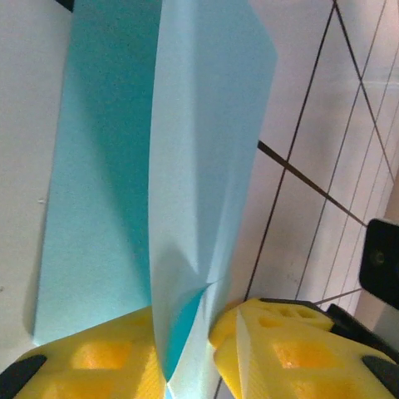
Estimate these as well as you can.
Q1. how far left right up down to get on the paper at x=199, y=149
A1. left by 1mm, then up by 35mm

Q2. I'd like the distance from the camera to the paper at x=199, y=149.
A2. 121mm

